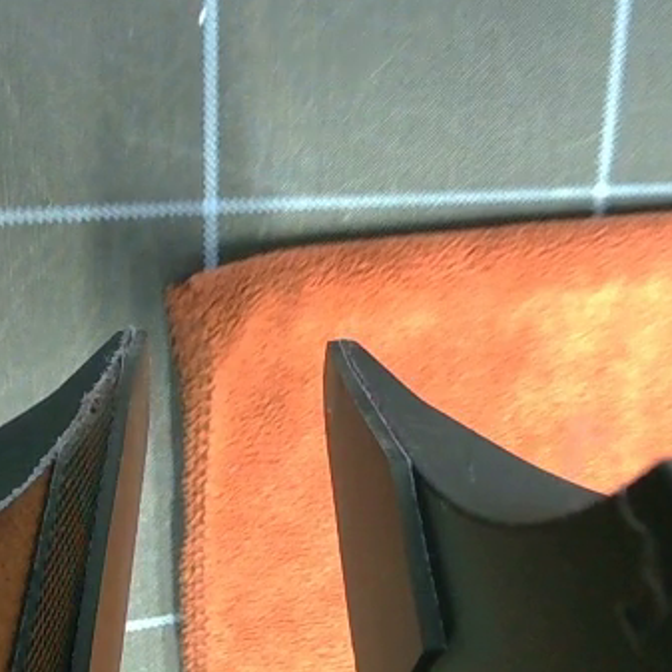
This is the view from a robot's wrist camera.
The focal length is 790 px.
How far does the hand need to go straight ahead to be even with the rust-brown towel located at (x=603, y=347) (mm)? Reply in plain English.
For the fingertips to be even with the rust-brown towel, the arm must advance 37 mm.

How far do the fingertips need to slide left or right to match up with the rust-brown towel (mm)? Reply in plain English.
The sideways correction needed to align the end effector with the rust-brown towel is 101 mm right.

